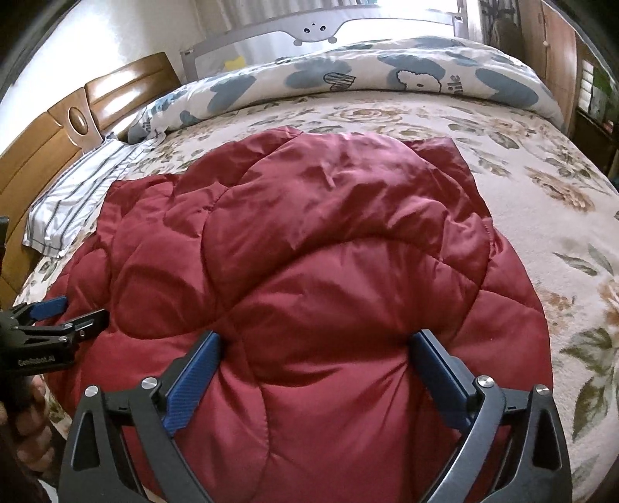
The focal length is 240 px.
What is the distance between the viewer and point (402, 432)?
0.253ft

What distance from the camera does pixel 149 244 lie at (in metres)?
0.124

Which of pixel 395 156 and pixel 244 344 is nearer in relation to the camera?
pixel 244 344

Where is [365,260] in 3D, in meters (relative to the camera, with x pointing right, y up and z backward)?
(0.024, 0.002, -0.109)

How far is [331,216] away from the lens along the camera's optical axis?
0.116 m

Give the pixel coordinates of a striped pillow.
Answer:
[73,197]

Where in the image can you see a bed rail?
[270,35]

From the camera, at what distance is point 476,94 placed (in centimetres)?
51.9

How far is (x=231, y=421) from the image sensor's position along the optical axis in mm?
82

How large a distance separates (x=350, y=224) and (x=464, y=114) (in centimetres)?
62.4

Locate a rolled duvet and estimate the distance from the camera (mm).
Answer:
(348, 77), 593 mm

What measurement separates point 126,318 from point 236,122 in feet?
2.345

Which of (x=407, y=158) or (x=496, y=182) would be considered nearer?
(x=407, y=158)

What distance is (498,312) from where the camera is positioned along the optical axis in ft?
0.298

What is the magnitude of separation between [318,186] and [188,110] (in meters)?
1.028

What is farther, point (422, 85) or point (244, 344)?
point (422, 85)

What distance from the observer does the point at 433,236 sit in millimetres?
114

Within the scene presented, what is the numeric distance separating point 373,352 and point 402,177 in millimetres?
104

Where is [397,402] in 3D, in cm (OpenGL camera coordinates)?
(3.5, -5.8, -8.5)

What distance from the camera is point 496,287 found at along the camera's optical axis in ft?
0.324
